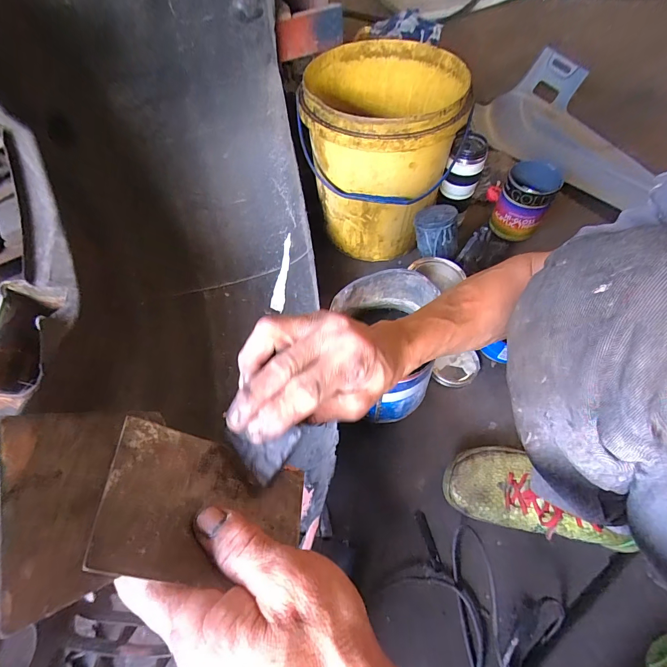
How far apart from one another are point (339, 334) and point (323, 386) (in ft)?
0.12

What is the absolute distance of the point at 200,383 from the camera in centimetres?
64.9

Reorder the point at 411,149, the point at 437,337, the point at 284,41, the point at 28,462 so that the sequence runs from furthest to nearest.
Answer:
the point at 284,41 > the point at 411,149 > the point at 437,337 > the point at 28,462

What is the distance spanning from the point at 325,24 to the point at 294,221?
0.31 meters

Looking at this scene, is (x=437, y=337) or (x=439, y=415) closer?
(x=437, y=337)

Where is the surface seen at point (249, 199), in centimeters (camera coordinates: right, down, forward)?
(-16.2, -25.9, 69.3)

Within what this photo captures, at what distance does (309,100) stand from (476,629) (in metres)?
0.77

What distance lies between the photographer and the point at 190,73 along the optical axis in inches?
22.24

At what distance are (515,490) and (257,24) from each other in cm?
77.8

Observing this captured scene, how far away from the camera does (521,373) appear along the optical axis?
10.23 inches

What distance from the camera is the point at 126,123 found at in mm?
562

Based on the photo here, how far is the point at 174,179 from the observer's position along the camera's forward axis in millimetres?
645

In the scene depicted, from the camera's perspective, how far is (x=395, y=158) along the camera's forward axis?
0.55 metres

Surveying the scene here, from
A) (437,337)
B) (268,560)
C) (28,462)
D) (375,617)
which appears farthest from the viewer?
(375,617)

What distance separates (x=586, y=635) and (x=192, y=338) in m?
0.73

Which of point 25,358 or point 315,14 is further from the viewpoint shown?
point 315,14

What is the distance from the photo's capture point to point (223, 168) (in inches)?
26.35

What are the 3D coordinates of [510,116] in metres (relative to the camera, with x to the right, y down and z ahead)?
(0.483, -0.594, 0.977)

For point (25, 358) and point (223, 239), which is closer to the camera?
point (25, 358)

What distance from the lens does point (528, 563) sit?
1.629 feet

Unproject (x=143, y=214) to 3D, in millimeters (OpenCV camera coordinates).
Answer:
(-337, -212, 636)

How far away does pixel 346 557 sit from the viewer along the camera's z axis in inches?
19.72

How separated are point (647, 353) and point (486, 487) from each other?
0.39 m
